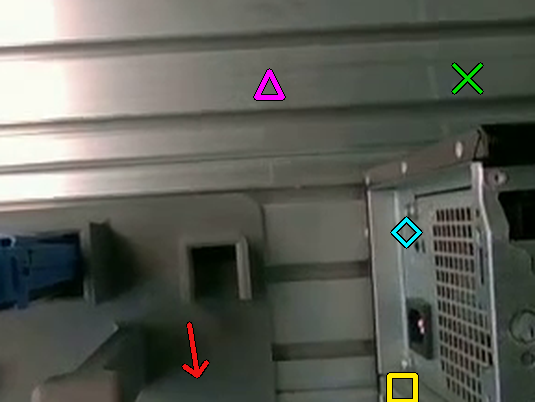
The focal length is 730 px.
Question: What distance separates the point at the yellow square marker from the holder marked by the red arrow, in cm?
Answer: 10.0

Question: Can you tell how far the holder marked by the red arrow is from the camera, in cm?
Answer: 36.2

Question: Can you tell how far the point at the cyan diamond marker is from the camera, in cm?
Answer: 35.4

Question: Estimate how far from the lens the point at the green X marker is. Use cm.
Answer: 38.2

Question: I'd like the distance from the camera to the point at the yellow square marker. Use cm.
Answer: 33.8

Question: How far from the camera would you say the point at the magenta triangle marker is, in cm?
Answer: 37.5

